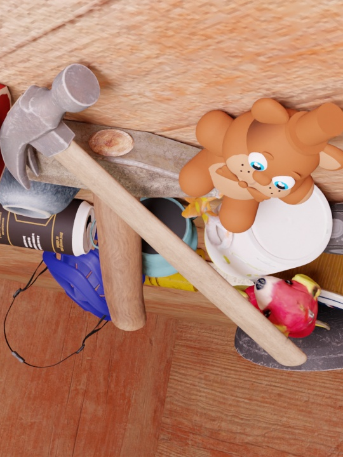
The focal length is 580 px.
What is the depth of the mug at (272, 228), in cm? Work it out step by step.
Endpoints: (207, 252), (332, 217)
Actual span ≈ 11.8 cm
Span in the image = √((332 − 207)² + (252 − 217)²) = 130 px
Distance = focal length × actual span ÷ span in the image = 580 × 11.8 ÷ 130 = 52.6 cm
